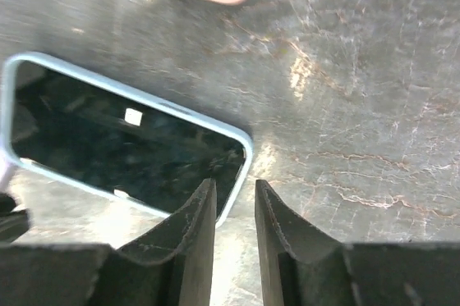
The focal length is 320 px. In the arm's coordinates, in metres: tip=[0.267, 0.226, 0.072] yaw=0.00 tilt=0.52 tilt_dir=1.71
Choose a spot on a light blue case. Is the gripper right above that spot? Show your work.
Light blue case: pixel (43, 59)
Where the gripper would land: (242, 151)
Error right in the image ≈ -0.112 m
Error up in the image ≈ 0.053 m
Image right, in the arm's axes = (cos(yaw), sin(yaw)) = (cos(0.00), sin(0.00)) = (1.000, 0.000)
Image up, in the arm's axes = (-sin(yaw), cos(yaw)) = (0.000, 1.000)
Move = error right × image right + error up × image up = -0.112 × (1.000, 0.000) + 0.053 × (0.000, 1.000) = (-0.112, 0.053) m
Target = tip + move = (0.267, 0.226) + (-0.112, 0.053) = (0.155, 0.279) m
Length of the move = √((-0.112)² + 0.053²) = 0.124 m
Lined up (within 0.02 m)? 0.124 ≥ 0.02, so no
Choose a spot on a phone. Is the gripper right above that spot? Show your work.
Phone: pixel (80, 128)
Where the gripper would land: (242, 151)
Error right in the image ≈ -0.099 m
Error up in the image ≈ 0.012 m
Image right, in the arm's axes = (cos(yaw), sin(yaw)) = (cos(0.00), sin(0.00)) = (1.000, 0.000)
Image up, in the arm's axes = (-sin(yaw), cos(yaw)) = (0.000, 1.000)
Move = error right × image right + error up × image up = -0.099 × (1.000, 0.000) + 0.012 × (0.000, 1.000) = (-0.099, 0.012) m
Target = tip + move = (0.267, 0.226) + (-0.099, 0.012) = (0.168, 0.238) m
Length of the move = √((-0.099)² + 0.012²) = 0.100 m
Lined up (within 0.02 m)? 0.100 ≥ 0.02, so no
